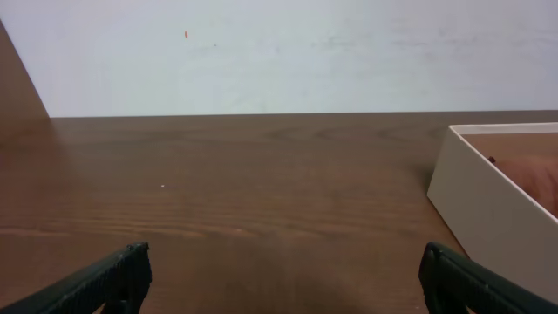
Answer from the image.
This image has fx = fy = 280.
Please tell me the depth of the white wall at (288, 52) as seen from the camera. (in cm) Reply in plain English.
The white wall at (288, 52) sits 54.5cm from the camera.
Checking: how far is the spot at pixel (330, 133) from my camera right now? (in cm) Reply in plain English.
The distance from the camera to the spot at pixel (330, 133) is 52.7cm.
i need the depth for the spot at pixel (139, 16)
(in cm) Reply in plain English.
The estimated depth of the spot at pixel (139, 16) from the camera is 51.7cm.
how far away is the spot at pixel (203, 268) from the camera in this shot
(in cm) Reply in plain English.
The range from the camera to the spot at pixel (203, 268) is 28.6cm.
